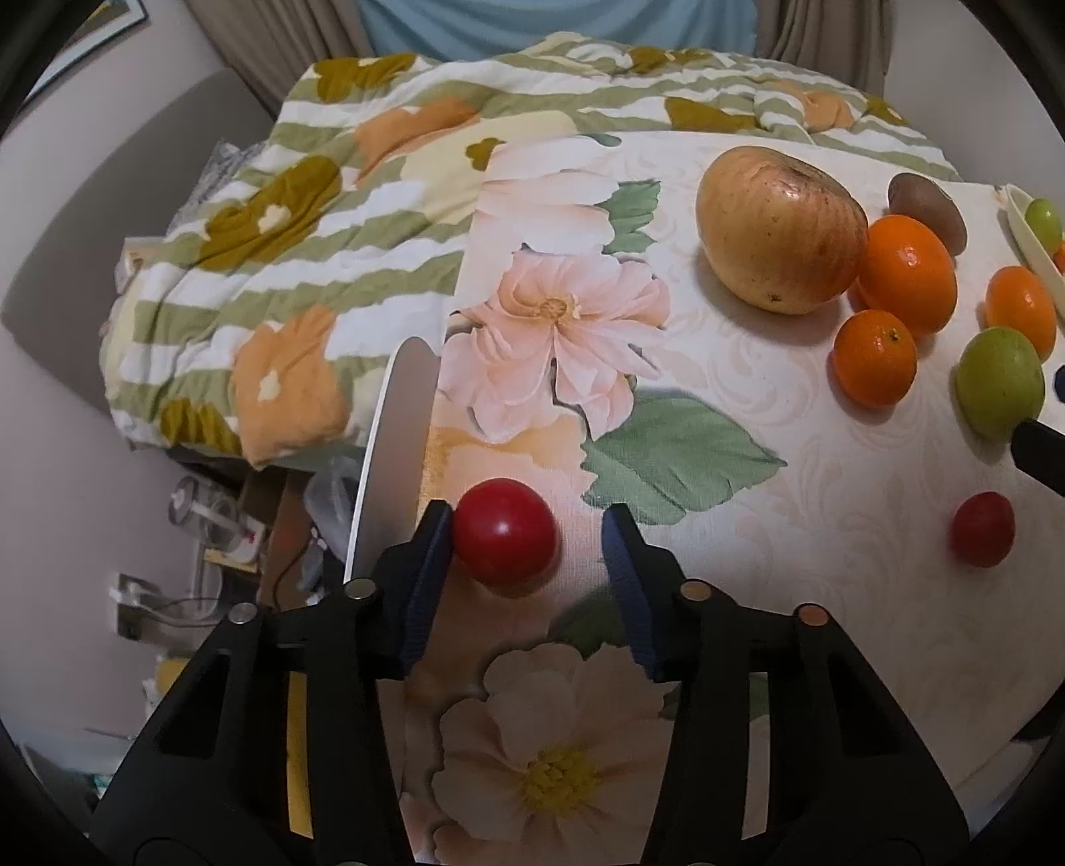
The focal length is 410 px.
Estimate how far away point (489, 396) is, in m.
0.15
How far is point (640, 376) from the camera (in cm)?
14.6
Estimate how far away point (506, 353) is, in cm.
16.0
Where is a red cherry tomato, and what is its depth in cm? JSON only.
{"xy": [504, 538], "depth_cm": 10.5}
